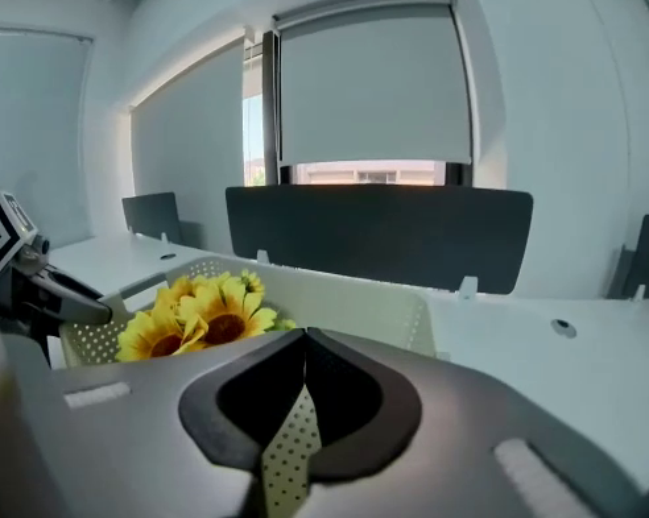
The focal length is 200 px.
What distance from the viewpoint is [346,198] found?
0.43 m

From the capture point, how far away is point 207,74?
61.3 centimetres

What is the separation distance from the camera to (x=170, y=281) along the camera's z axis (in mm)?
258

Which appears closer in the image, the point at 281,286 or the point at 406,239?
the point at 281,286

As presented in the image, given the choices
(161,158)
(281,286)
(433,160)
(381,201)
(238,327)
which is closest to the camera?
(238,327)

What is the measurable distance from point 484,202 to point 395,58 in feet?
1.88

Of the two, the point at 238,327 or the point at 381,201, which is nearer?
the point at 238,327

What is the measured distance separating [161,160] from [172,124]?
23.7 cm

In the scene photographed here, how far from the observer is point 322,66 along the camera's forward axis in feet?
1.74

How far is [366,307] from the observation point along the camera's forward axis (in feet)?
0.79

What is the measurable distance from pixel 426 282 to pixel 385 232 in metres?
0.15

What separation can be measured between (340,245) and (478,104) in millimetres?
613

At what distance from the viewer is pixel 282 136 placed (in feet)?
2.24

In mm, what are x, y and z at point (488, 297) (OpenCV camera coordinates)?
(393, 101, 409)

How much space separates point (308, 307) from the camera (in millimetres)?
274

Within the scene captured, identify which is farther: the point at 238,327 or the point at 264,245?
the point at 264,245

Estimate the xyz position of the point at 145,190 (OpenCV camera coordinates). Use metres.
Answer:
(-1.276, -0.455, 1.057)

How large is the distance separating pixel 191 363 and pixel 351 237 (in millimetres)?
422

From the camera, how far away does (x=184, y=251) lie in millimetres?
745

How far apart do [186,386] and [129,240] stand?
4.526ft

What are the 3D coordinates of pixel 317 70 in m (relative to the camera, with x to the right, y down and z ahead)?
(-0.018, -0.689, 0.542)

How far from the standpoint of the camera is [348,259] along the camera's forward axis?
1.586 feet

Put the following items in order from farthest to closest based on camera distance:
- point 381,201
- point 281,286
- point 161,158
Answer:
point 161,158 > point 381,201 > point 281,286
